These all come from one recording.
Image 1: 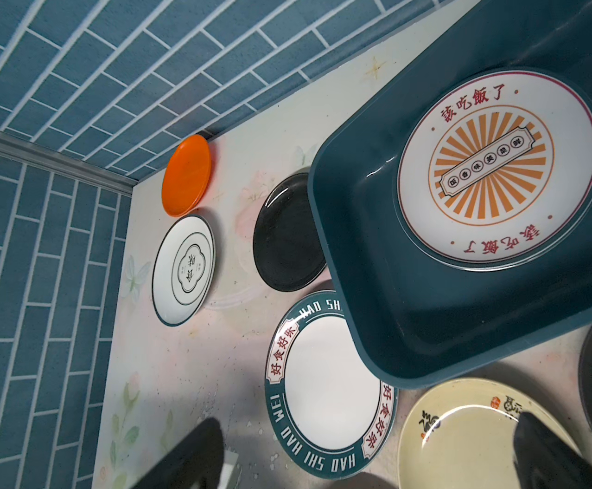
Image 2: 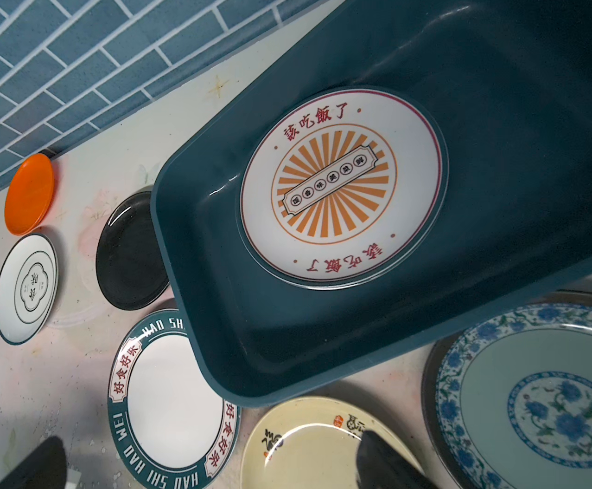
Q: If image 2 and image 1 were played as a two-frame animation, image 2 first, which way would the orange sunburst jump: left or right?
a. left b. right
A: b
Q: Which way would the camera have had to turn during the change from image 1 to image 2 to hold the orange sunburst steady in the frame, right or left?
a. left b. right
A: a
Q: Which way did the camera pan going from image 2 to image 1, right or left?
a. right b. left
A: b
